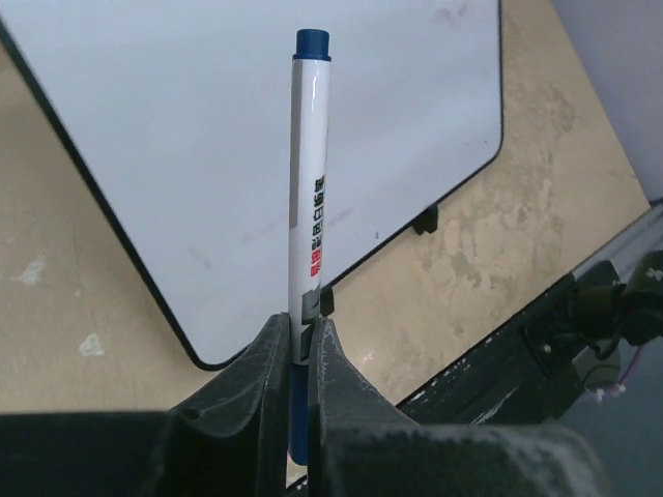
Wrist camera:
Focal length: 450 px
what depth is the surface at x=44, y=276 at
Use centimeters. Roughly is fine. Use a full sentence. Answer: In camera coordinates, the surface at x=44, y=276 has a depth of 33 centimeters.
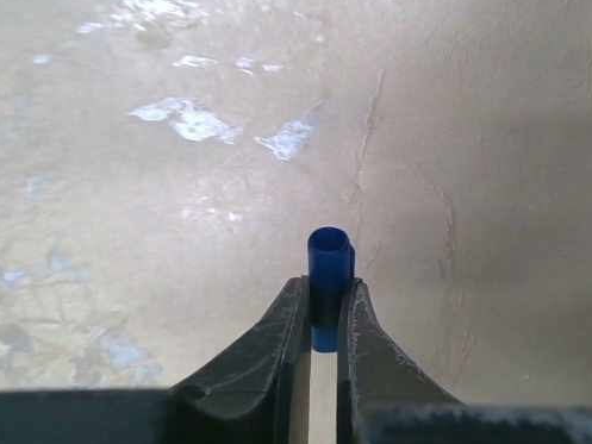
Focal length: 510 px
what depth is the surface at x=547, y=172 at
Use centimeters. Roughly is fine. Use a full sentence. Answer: In camera coordinates, the surface at x=547, y=172 has a depth of 20 centimeters.
